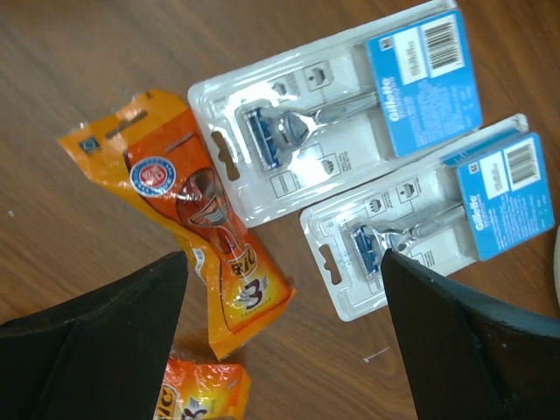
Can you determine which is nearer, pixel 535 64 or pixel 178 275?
pixel 178 275

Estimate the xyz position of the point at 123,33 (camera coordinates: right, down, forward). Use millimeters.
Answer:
(-102, -113, 212)

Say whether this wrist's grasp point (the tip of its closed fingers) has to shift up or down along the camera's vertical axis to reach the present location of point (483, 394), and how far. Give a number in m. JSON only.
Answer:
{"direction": "down", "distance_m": 0.020}

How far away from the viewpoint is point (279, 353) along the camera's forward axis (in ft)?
0.924

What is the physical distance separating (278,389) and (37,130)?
0.263m

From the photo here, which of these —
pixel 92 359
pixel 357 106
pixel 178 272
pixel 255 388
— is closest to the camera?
pixel 92 359

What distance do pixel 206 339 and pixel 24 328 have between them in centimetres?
21.7

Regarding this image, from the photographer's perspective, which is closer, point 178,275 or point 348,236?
point 178,275

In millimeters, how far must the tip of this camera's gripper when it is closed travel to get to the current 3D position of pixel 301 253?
117

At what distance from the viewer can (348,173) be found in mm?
254

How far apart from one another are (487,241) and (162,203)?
0.238 meters

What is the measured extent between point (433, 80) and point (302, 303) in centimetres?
18.8

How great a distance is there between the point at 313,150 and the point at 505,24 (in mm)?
171

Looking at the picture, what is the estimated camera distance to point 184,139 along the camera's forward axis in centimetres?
21.0

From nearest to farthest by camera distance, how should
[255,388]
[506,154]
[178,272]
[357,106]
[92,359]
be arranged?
[92,359] → [178,272] → [357,106] → [506,154] → [255,388]

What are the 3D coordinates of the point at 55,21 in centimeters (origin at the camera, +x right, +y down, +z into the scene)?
(-13.9, -11.7, 20.5)

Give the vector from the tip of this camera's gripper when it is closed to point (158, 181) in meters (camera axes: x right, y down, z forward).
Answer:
(-0.072, -0.037, 0.048)

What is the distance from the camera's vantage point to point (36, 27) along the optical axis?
20.4 cm

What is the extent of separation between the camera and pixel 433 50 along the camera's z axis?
22.5cm

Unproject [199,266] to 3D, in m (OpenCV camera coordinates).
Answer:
(-0.061, 0.036, 0.240)

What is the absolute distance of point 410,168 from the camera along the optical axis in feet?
0.856

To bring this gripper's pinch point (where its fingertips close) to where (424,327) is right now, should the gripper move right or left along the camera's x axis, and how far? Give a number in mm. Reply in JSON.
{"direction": "right", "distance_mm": 43}

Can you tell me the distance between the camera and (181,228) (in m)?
0.214

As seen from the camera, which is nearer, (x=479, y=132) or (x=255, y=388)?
(x=479, y=132)

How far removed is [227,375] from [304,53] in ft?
0.755

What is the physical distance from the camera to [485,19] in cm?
24.8

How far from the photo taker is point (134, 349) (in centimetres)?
9.6
